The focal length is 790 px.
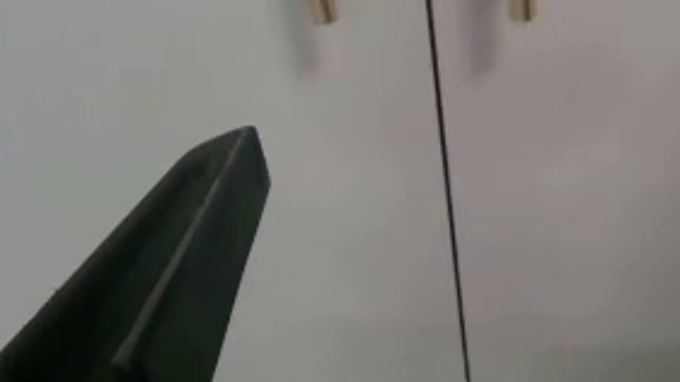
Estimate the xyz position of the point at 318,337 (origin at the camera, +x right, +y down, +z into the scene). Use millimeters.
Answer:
(-12, 91, 500)

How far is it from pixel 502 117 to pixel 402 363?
22.0 centimetres

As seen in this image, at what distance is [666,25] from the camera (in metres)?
0.310

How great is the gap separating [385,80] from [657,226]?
0.554ft

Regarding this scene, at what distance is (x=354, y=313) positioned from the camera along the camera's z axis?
480 millimetres

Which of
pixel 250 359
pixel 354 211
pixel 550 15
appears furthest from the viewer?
pixel 250 359

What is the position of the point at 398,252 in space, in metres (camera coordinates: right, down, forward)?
(0.032, 0.034, 0.435)

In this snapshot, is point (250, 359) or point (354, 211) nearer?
point (354, 211)

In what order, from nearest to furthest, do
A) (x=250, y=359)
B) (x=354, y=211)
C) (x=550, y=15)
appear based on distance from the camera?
(x=550, y=15) < (x=354, y=211) < (x=250, y=359)

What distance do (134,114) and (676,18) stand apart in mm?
243

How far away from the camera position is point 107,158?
0.402m

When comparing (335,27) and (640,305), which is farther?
(640,305)

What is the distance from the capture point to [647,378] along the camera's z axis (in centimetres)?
50.8

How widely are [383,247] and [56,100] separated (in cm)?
17.2

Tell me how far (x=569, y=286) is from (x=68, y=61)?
0.920ft

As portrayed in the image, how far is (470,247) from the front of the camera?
425 millimetres

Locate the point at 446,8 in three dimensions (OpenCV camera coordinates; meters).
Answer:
(0.043, -0.074, 0.318)

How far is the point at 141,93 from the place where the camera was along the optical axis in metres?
0.369

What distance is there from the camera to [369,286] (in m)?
0.459

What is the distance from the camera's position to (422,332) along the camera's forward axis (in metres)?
0.490

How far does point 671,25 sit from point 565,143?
7.9 cm

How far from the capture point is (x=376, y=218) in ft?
1.366

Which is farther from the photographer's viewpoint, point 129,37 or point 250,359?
point 250,359
